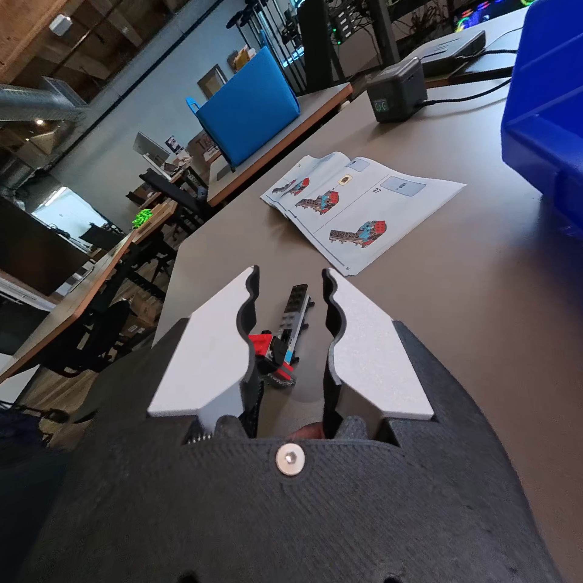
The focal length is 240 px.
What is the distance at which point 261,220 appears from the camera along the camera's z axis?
449mm

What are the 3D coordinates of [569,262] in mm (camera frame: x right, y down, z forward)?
(156, -16, 138)

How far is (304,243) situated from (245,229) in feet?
0.625

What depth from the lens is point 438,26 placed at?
2078mm

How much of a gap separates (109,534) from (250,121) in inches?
52.13

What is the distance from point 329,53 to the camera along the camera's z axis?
110.1 centimetres

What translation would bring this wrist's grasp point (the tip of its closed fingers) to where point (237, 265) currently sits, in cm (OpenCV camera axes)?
(-8.2, -2.6, 22.9)

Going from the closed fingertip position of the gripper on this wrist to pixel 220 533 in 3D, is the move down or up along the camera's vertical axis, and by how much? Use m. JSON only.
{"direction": "down", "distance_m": 0.055}

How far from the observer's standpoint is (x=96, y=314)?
1.432m

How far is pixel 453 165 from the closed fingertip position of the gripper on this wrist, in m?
0.217

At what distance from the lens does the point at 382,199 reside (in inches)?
10.74

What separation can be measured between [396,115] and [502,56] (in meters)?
0.136

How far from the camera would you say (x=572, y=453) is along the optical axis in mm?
97

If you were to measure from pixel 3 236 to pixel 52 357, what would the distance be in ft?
3.251

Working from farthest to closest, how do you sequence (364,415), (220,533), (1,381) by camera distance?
1. (1,381)
2. (364,415)
3. (220,533)

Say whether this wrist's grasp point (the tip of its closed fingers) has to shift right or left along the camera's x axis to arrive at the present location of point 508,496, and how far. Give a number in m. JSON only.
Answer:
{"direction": "right", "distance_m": 0.045}

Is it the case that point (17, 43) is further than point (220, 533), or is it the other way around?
point (17, 43)

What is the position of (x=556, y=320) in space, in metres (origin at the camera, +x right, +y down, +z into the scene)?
(0.136, 0.015, 0.125)

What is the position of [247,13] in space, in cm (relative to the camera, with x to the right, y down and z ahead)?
(-81.1, -513.9, 452.2)

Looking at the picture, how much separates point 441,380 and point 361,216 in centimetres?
23.3

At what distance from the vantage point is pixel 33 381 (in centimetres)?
380.8

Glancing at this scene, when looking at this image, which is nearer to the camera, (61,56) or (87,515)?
(87,515)

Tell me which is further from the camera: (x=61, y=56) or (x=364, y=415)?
(x=61, y=56)

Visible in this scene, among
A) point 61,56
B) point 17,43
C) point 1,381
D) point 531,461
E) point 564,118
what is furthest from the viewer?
point 61,56

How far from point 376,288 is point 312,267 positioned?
0.288 ft

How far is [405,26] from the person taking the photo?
234.5 centimetres

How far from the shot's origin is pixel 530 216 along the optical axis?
0.167 m
